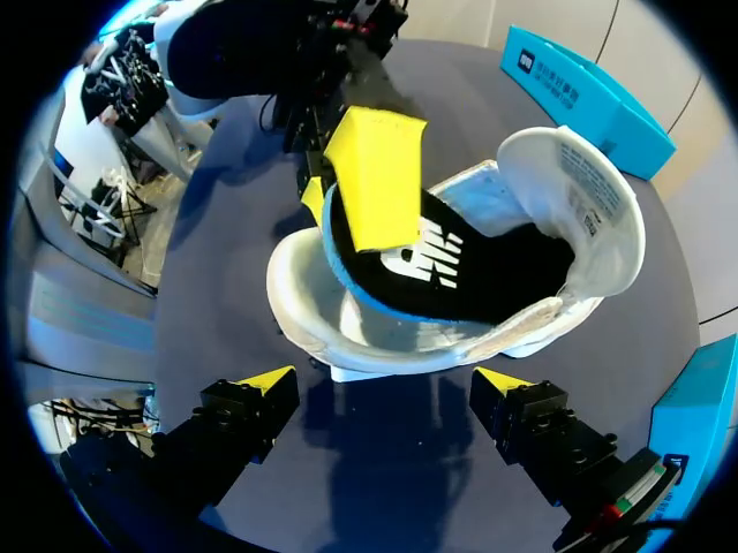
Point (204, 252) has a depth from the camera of 0.22m.
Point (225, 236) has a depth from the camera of 0.23m.
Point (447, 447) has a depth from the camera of 0.16m.
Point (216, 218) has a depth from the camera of 0.24m.
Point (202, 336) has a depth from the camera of 0.19m.
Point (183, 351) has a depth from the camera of 0.19m.
